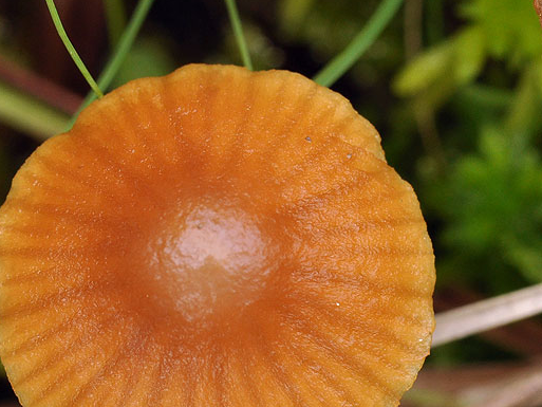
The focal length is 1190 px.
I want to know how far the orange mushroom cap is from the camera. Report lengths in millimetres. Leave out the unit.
43
